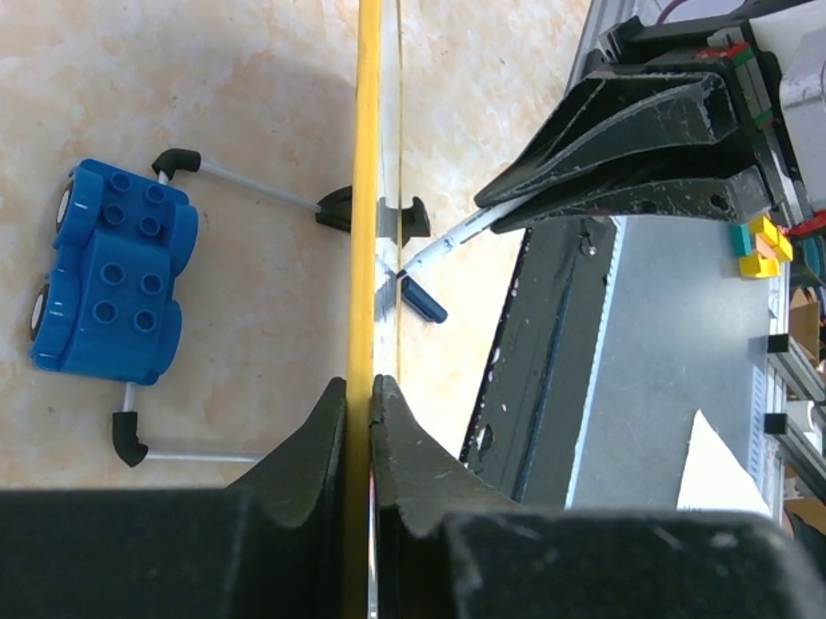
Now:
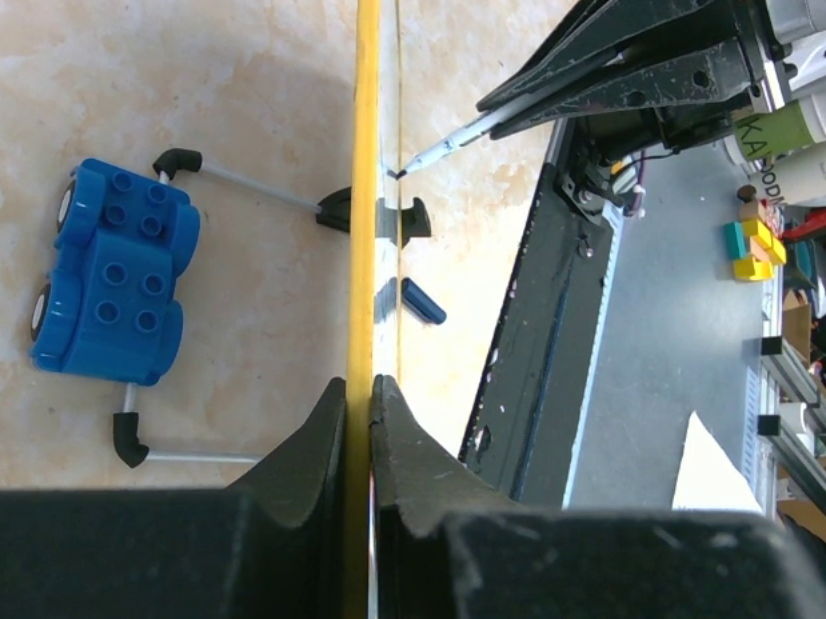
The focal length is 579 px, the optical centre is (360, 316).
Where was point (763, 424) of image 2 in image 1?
[770, 423]
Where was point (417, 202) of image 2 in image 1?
[416, 201]
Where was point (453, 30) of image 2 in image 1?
[453, 28]
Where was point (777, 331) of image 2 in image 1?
[784, 329]
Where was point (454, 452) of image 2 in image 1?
[454, 452]
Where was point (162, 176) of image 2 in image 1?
[160, 176]
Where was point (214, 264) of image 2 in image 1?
[213, 264]
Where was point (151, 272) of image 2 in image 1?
[149, 272]
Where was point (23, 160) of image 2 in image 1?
[22, 161]
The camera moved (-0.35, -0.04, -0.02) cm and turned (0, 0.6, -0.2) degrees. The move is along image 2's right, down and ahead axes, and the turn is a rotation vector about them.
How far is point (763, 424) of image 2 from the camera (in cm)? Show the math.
Match in image 1: (770, 423)
Lens distortion: small
With the camera's turn undone = (770, 423) rotated by (0, -0.6, 0.2) degrees = (761, 424)
Shift in x = 761 - 763 = -2 px, too small to triangulate
Depth by eye ≈ 76.4 cm
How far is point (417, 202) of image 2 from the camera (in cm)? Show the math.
Match in image 1: (416, 201)
Lens distortion: small
With the camera's turn undone = (416, 201) rotated by (0, -0.6, 0.2) degrees = (410, 201)
Shift in x = 410 - 417 = -7 px, too small to triangulate
Depth by eye ≈ 35.1 cm
